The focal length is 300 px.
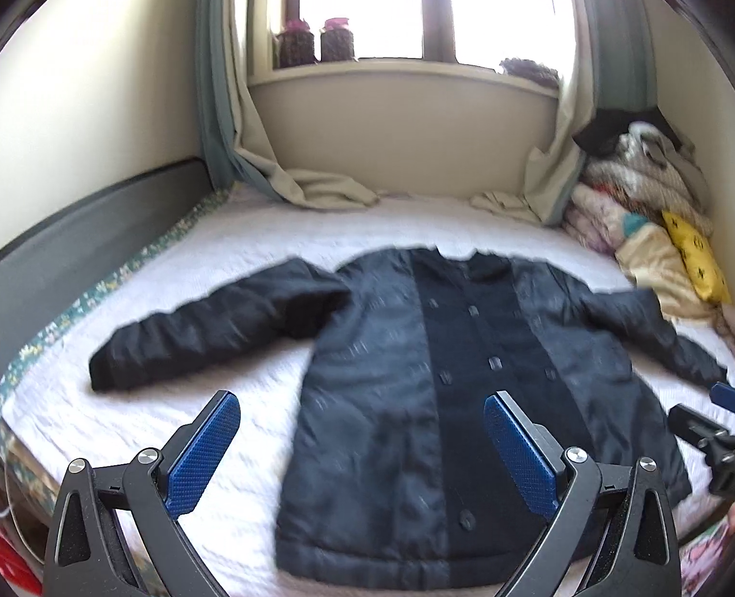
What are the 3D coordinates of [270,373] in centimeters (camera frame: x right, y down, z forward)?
(-12.2, 9.5, 35.1)

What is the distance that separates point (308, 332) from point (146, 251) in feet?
2.404

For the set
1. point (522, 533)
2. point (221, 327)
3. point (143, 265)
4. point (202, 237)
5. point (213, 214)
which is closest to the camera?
point (522, 533)

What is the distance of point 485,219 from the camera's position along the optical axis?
0.940 meters

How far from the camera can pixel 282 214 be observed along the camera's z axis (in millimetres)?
961

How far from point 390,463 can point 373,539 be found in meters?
0.074

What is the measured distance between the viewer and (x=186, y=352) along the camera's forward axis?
30.1cm

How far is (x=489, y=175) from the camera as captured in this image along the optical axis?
979 mm

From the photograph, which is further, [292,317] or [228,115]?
[228,115]

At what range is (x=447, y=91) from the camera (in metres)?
0.845

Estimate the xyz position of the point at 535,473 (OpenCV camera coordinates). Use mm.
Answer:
(53, 54, 70)

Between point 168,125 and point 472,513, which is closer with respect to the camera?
point 472,513

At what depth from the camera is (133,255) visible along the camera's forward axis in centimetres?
68.6

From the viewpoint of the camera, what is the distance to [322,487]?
0.676 feet

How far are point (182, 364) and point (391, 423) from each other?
25.5cm

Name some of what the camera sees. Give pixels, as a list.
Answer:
- window [419, 18]
- coat [466, 368]

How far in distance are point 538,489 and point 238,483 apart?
26.2 centimetres

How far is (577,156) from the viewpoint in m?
0.720
